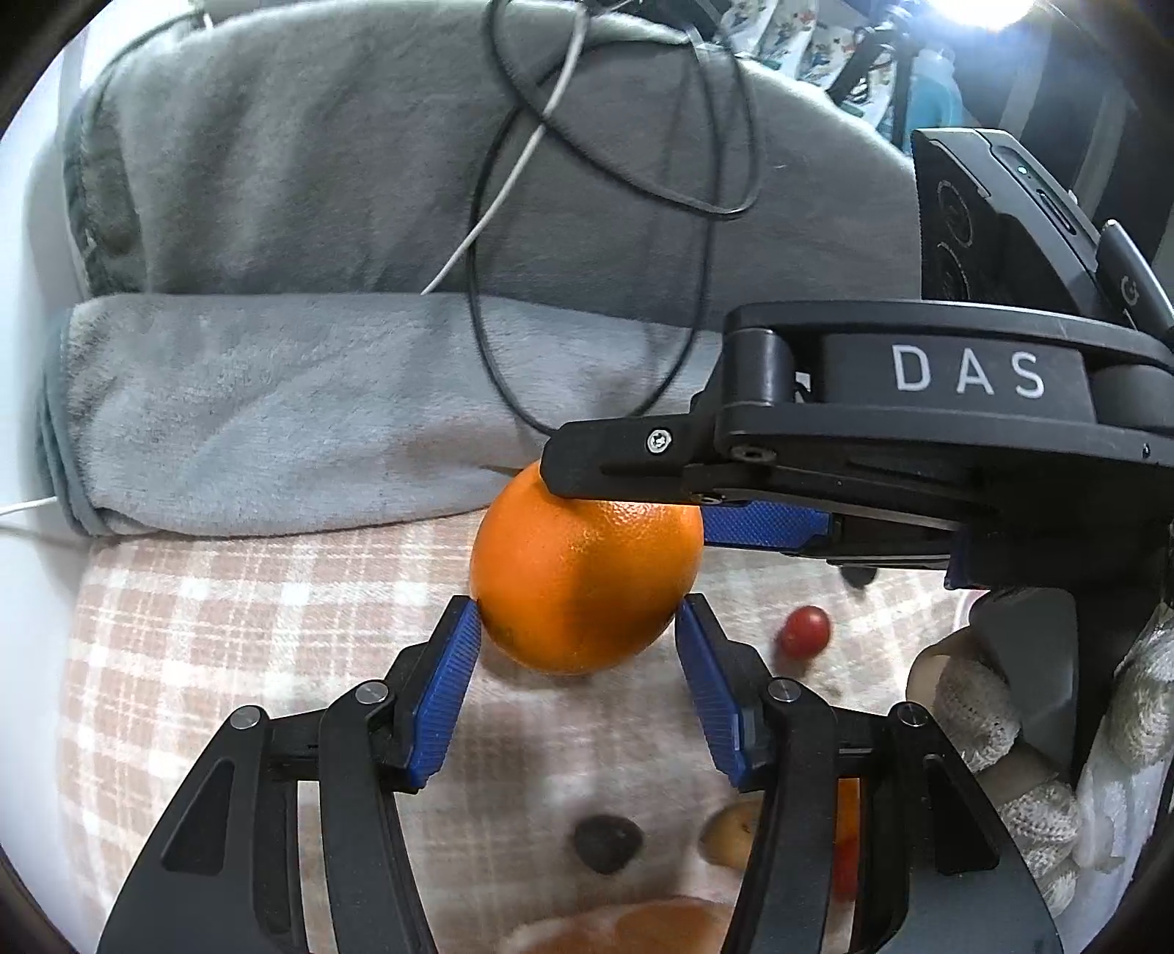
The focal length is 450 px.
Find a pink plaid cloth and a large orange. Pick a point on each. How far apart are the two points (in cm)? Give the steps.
Pink plaid cloth: pixel (617, 746), depth ≈ 14.4 cm
Large orange: pixel (572, 584), depth ≈ 10.6 cm
Gap across the image ≈ 7.3 cm
Depth gap = 14.4 - 10.6 = 3.8 cm
Distance = √(gap across the image² + depth gap²) = √(7.3² + 3.8²) = 8.2 cm
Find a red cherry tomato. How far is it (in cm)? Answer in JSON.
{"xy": [805, 634], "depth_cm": 17.0}
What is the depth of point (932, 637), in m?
0.204
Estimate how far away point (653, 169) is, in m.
0.141
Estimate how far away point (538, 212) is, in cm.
15.3
